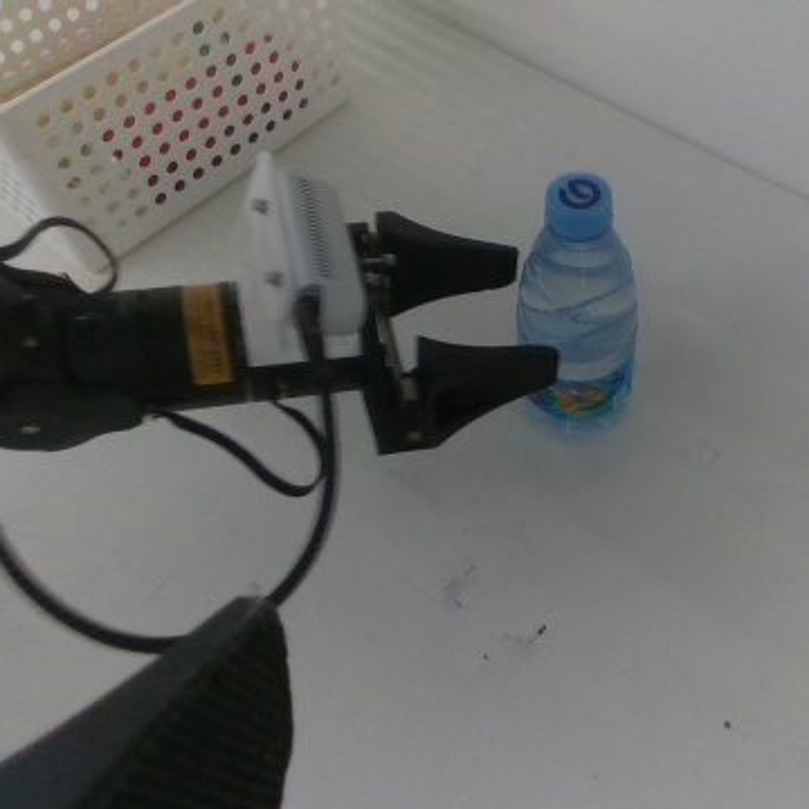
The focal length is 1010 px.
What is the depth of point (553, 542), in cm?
53.9
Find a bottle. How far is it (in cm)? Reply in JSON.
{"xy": [580, 315], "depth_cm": 49.6}
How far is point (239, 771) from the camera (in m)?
0.104
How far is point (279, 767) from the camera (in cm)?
11.6
